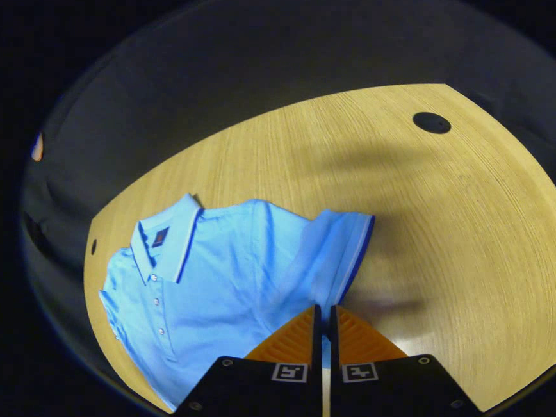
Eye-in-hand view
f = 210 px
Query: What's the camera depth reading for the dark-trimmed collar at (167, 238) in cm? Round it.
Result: 24 centimeters
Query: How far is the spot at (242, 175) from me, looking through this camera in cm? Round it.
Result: 25 centimeters
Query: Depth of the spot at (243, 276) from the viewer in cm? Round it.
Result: 18 centimeters
